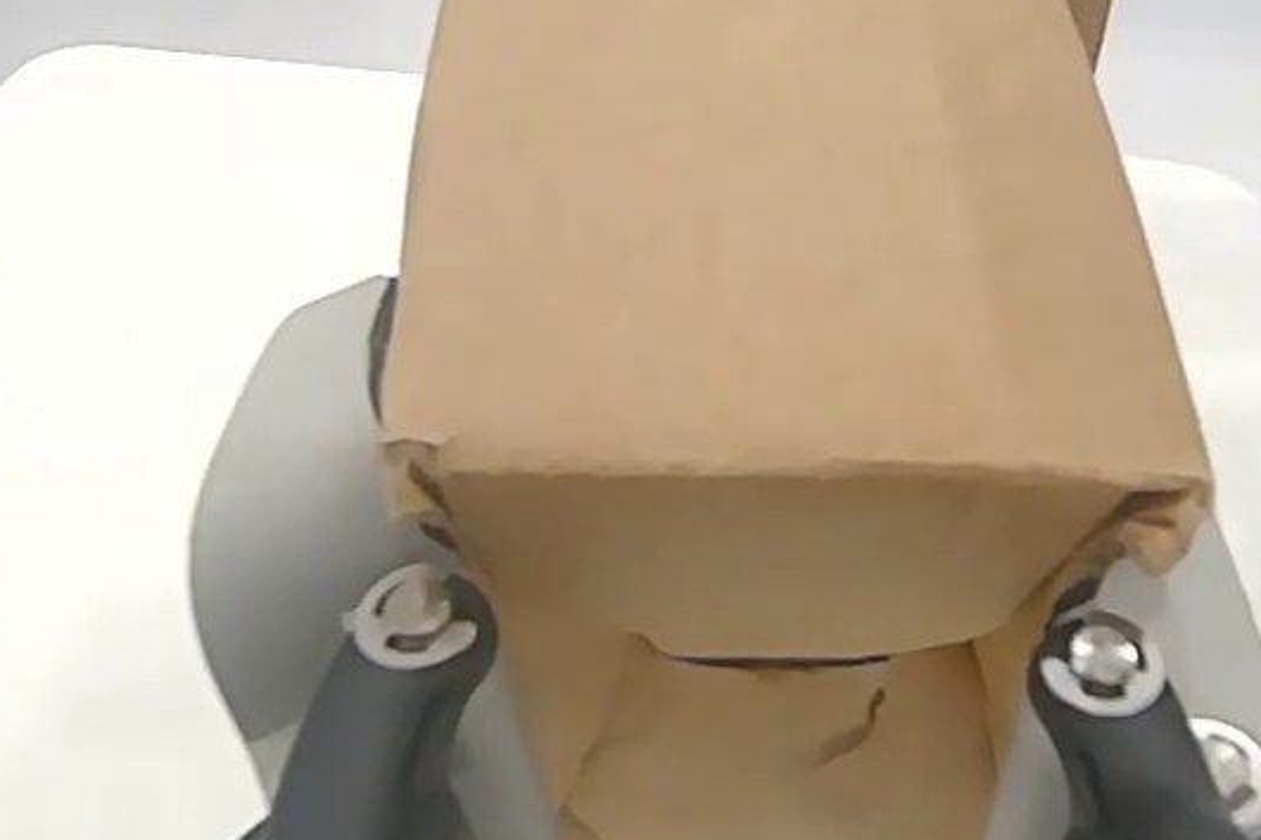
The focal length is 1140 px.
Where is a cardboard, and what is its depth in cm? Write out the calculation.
Pixel: (784, 364)
Edge pixels: (394, 325), (1172, 340)
Apparent size = √((1172 − 394)² + (340 − 325)²) = 778 px
True size ≈ 6.9 cm
Depth = focal length × true size ÷ apparent size = 1140 × 6.9 ÷ 778 = 10.1 cm
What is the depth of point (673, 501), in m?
0.10
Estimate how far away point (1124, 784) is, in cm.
8.2
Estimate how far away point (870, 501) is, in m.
0.10
